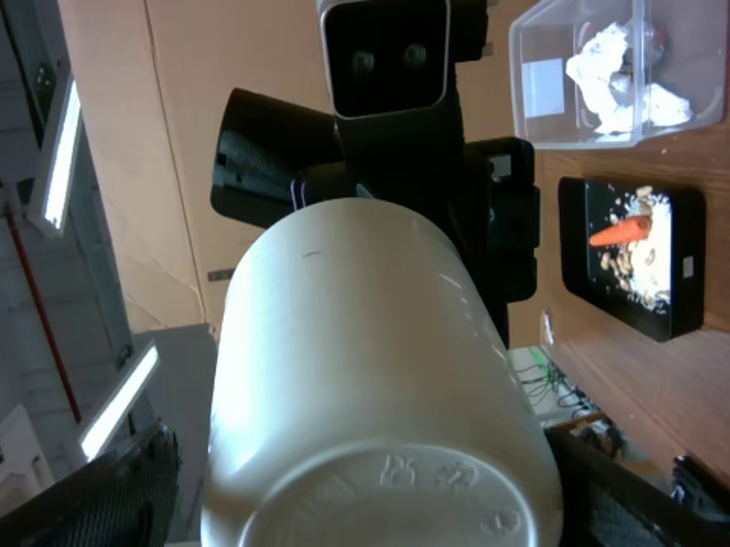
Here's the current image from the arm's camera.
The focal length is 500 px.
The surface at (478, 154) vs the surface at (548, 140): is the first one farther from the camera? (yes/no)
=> no
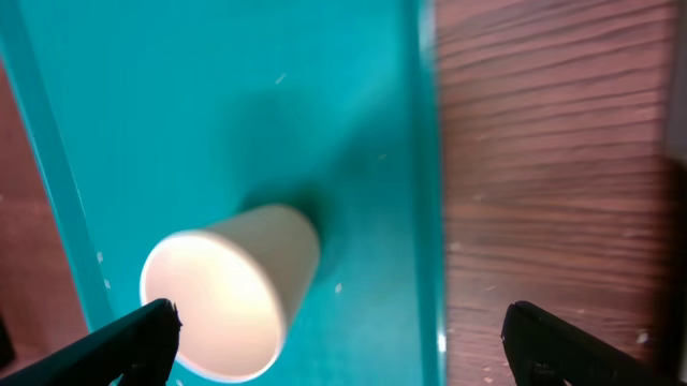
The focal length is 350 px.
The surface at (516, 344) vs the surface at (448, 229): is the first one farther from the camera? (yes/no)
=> no
